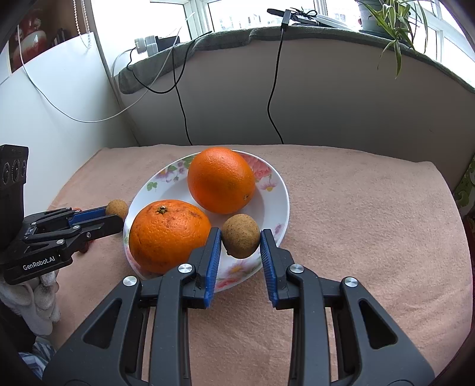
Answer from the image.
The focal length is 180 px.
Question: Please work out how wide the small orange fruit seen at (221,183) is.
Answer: 61 millimeters.

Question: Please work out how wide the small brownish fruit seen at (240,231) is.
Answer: 25 millimeters.

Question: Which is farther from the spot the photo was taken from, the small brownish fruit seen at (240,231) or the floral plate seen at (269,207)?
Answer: The floral plate.

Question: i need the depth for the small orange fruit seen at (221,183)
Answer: 159 millimeters.

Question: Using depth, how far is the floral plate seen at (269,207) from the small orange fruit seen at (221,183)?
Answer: 52 millimeters.

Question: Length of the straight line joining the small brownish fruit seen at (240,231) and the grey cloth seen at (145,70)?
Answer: 490 millimeters.

